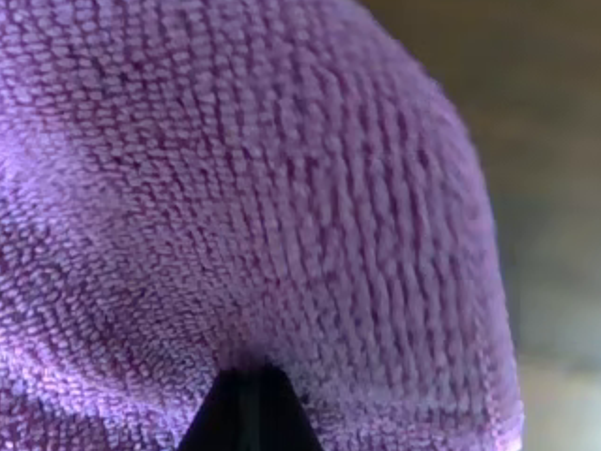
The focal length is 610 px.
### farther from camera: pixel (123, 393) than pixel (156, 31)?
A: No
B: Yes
B

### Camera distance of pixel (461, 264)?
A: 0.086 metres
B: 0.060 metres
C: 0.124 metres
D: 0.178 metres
A

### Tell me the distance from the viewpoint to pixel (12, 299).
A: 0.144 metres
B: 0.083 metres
B

